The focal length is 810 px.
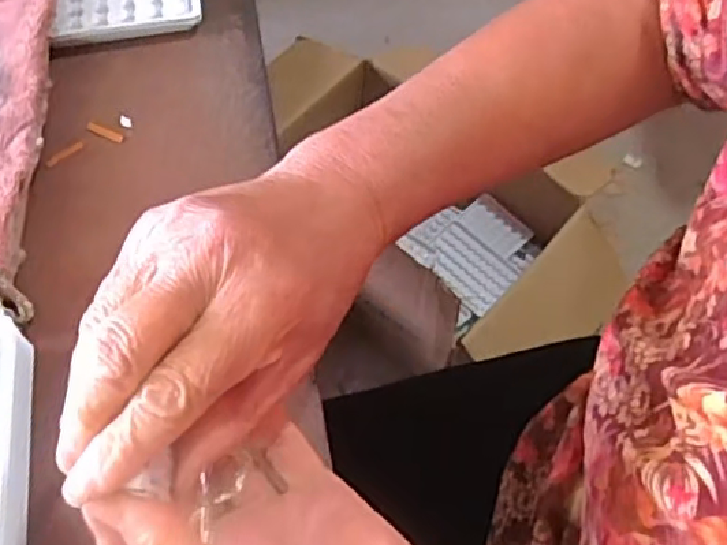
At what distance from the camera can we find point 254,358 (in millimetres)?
239

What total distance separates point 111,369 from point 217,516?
85mm

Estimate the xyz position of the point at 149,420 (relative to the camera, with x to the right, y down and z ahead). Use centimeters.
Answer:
(-6.2, 4.2, 22.9)

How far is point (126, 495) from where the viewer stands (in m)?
0.242

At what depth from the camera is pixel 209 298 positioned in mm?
235

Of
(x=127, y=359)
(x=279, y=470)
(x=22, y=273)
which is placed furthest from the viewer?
(x=22, y=273)

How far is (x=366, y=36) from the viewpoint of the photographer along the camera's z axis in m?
1.458

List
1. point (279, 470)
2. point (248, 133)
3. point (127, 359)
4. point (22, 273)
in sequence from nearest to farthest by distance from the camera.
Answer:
point (127, 359)
point (279, 470)
point (22, 273)
point (248, 133)

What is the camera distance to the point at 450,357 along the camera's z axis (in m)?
1.000

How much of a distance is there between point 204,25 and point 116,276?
0.253 m

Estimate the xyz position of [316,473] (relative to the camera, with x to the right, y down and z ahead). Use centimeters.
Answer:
(-1.8, 7.1, 29.1)

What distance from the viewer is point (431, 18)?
1.484 meters

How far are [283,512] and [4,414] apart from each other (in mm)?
124

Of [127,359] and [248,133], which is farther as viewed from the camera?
[248,133]

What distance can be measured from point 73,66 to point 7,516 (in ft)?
0.844

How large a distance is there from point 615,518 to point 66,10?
388 millimetres

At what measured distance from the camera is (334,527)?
0.272 m

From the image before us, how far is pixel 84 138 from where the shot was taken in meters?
0.422

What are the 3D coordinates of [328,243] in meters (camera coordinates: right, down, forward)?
(-0.012, -0.010, 0.269)

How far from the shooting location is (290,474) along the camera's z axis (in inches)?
11.54

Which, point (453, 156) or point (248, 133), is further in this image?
point (248, 133)

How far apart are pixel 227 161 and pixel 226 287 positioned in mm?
201
